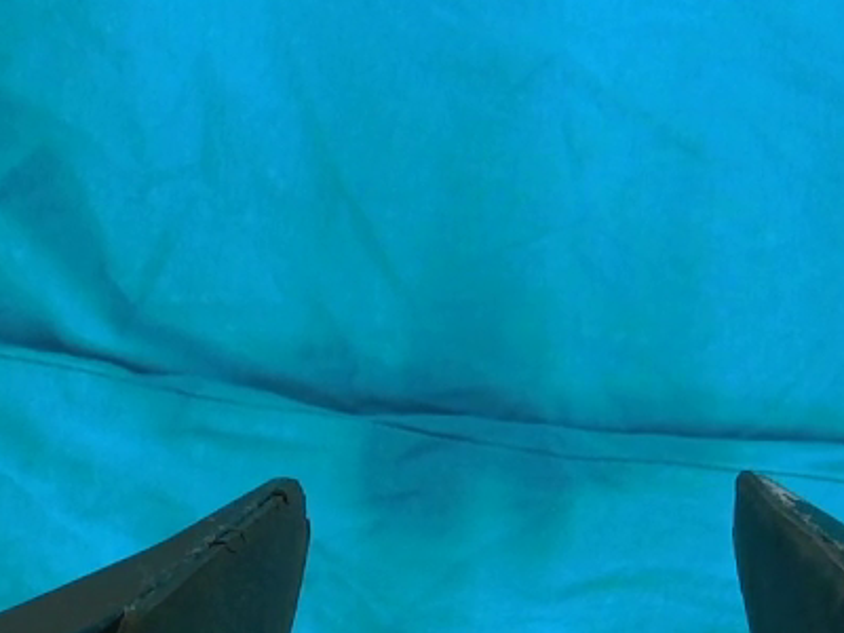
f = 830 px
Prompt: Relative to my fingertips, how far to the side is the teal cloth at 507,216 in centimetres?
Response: Left: 0.3 cm

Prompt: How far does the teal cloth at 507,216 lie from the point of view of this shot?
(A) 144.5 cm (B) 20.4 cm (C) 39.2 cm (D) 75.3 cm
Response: B

